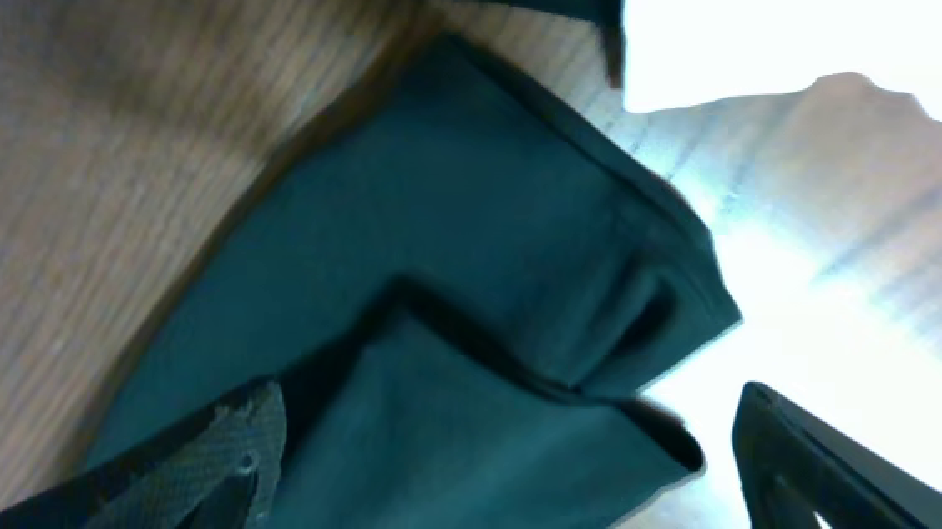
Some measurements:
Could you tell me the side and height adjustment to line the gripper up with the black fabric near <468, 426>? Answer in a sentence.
Depth aside, aligning with the black fabric near <468, 426> needs a move of 1.3 cm left and 5.6 cm down.

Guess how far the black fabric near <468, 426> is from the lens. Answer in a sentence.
The range from the camera to the black fabric near <468, 426> is 16.8 cm.

